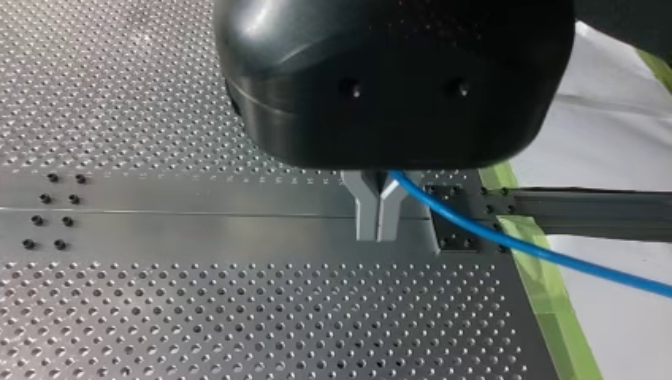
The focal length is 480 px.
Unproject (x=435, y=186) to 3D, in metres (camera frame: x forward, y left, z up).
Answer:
(0.631, -0.123, 0.025)

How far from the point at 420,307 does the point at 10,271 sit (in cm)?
42.2

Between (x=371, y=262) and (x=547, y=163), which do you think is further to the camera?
(x=547, y=163)

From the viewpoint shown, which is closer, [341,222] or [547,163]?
[341,222]

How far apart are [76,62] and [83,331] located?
409 millimetres

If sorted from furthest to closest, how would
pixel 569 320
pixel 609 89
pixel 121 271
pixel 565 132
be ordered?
pixel 609 89 > pixel 565 132 > pixel 569 320 > pixel 121 271

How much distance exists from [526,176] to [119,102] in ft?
1.850

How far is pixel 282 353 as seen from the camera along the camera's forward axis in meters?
0.475

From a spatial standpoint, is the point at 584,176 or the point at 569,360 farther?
the point at 584,176

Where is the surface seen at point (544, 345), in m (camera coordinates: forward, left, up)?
(0.523, -0.219, -0.153)

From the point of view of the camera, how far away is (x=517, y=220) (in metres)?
0.617

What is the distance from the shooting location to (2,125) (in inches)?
23.30

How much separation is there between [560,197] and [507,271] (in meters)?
0.163

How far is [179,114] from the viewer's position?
0.647 meters

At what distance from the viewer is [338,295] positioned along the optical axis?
52.0 cm

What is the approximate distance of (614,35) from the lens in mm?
956

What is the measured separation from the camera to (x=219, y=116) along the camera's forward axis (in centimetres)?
65.5

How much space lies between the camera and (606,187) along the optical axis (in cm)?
68.5

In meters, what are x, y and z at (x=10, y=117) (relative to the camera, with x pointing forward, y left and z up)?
(0.600, 0.413, 0.109)

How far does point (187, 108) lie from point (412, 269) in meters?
0.371

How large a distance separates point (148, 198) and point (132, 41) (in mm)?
301

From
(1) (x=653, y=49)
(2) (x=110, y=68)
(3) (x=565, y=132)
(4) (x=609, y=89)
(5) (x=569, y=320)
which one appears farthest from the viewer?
(1) (x=653, y=49)

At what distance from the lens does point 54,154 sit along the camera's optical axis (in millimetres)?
577
